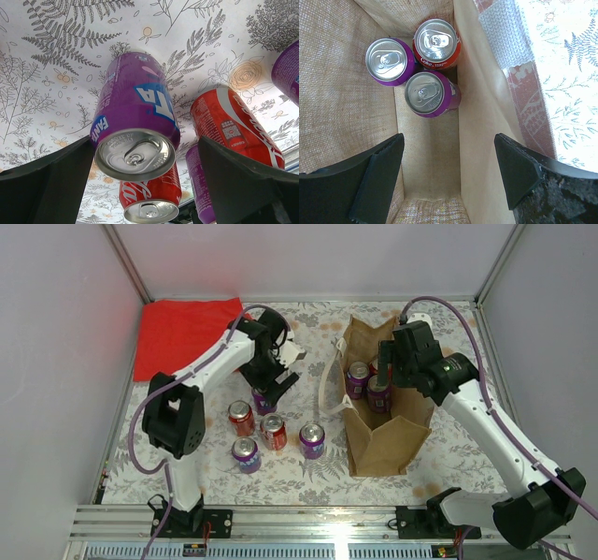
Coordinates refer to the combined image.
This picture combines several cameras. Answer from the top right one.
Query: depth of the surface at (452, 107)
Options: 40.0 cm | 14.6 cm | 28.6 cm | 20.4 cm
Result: 28.6 cm
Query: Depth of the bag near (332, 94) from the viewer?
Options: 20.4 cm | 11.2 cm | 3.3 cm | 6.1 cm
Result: 20.4 cm
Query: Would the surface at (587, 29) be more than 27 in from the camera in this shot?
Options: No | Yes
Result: No
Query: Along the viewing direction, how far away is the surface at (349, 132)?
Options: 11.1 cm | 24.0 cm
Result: 24.0 cm
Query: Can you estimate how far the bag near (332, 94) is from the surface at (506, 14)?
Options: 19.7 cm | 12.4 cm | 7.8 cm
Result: 19.7 cm
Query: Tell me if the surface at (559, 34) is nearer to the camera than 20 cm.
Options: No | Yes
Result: No
